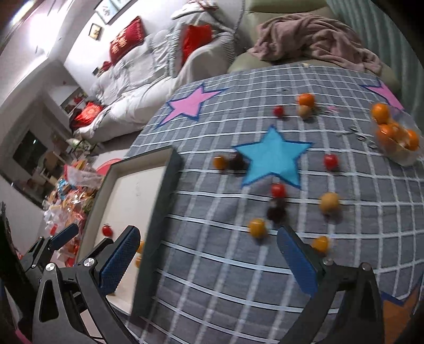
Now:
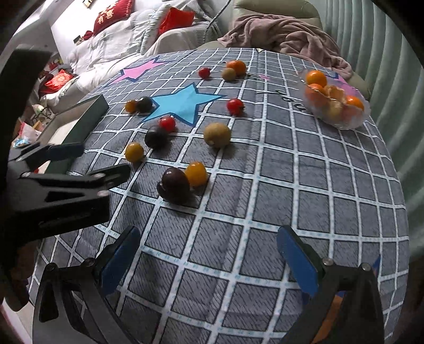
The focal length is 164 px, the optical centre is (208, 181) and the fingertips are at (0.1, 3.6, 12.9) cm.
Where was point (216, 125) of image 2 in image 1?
[331, 196]
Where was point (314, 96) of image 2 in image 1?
[385, 139]
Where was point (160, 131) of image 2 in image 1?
[281, 206]
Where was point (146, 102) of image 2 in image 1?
[237, 157]
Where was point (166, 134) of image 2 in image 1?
[283, 204]
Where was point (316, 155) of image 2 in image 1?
[392, 202]
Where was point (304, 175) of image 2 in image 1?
[385, 224]
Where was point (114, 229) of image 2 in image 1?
[257, 300]
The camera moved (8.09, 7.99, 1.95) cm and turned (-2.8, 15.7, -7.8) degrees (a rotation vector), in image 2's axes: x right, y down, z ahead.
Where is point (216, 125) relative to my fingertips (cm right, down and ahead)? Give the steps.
Match in image 1: (331, 196)
Lens distortion: too large to triangulate
Depth by eye: about 15.2 cm
Right of the camera: about 0.8 cm
Down from the camera: about -5.4 cm
From the fingertips = (right, down, depth) - fingertips = (0.8, -5.4, 15.2) - (0.1, 3.6, 12.9) = (0.7, -9.0, 2.3) cm
Is that point where the fingertips would close? no
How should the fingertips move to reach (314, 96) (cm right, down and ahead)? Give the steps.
Match in image 1: (385, 139)
Lens distortion: too large to triangulate
Depth by eye: about 15.8 cm
Right of the camera: about 14.0 cm
Down from the camera: about -11.1 cm
From the fingertips = (right, down, depth) - fingertips = (14.0, -11.1, 15.8) - (0.1, 3.6, 12.9) = (13.9, -14.7, 2.9) cm
Is that point where the fingertips would close? no
